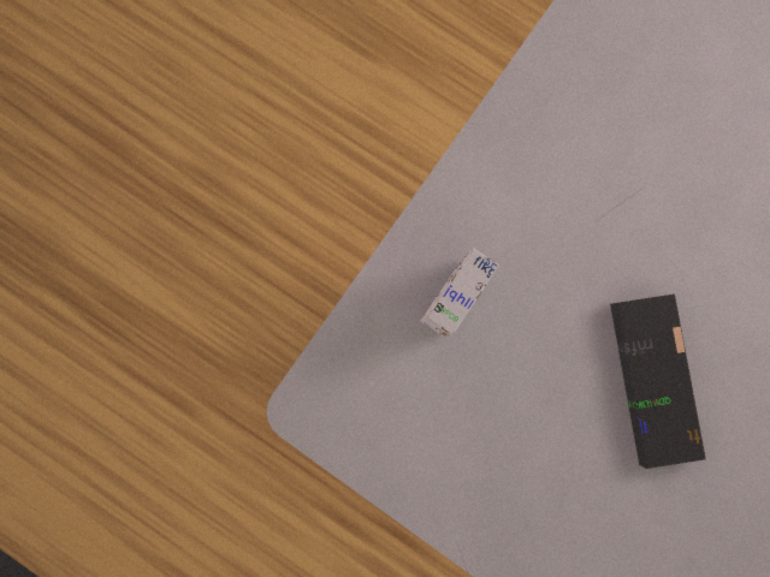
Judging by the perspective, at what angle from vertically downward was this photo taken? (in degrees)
4°
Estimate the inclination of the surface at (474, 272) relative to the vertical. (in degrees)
90°
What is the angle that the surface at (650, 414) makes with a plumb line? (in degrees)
90°
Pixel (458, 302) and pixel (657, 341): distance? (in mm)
124 mm
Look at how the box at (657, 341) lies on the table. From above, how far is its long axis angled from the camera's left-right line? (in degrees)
81°
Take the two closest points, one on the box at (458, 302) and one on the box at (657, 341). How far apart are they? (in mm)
74 mm
